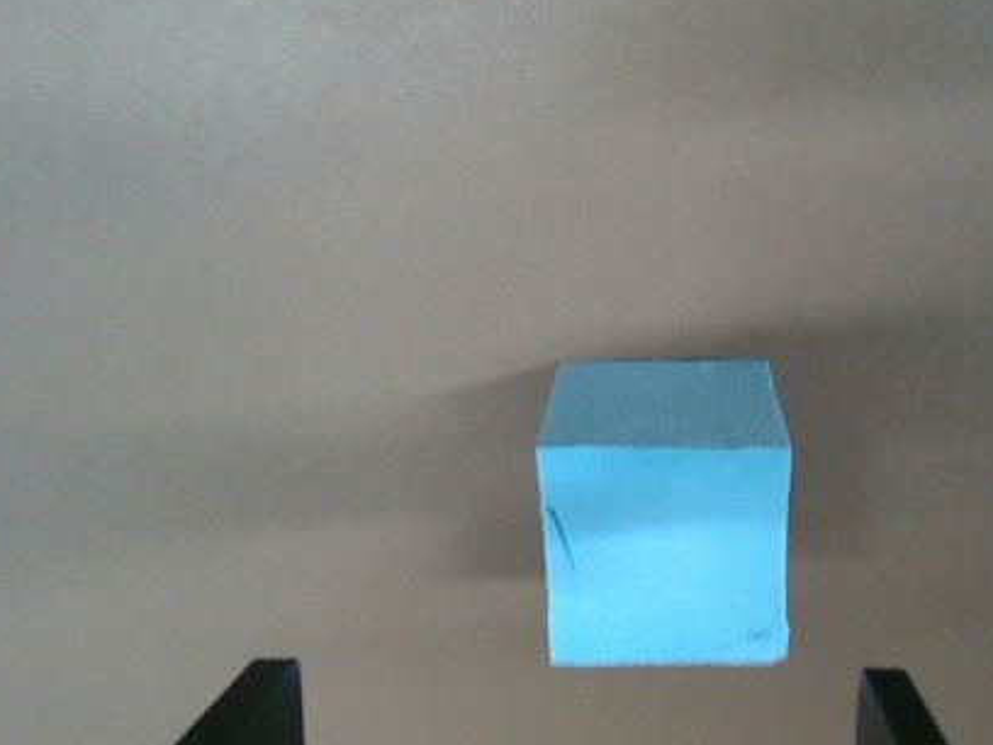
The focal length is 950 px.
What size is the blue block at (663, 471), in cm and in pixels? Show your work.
Physical size ≈ 7.9 cm
Edge pixels: (663, 361), (663, 663)
Size in pixels = 663 - 361 = 302 px
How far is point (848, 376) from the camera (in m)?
0.265
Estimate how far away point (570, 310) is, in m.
0.260
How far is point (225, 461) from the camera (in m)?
0.276
